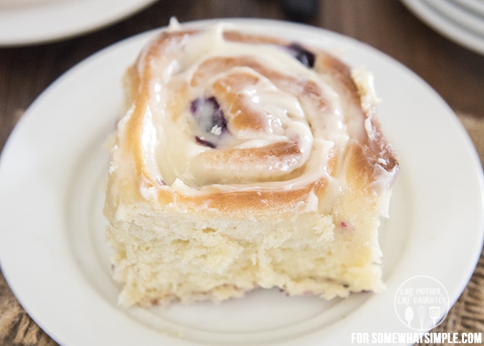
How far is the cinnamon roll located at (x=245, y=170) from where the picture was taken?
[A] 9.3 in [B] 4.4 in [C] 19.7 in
A
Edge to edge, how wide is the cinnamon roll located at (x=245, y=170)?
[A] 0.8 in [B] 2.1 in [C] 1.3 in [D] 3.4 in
D
